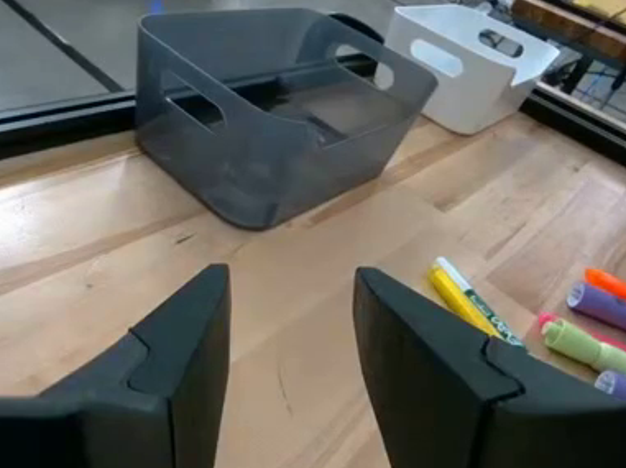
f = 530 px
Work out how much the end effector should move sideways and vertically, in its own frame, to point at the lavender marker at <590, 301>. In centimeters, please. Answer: Right by 20.6 centimetres, down by 12.1 centimetres.
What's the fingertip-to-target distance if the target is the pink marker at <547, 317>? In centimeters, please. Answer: 28.9 centimetres.
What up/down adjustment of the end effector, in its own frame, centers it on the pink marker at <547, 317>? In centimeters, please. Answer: Down by 12.7 centimetres.
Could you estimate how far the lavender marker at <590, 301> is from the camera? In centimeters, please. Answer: 33.9 centimetres.
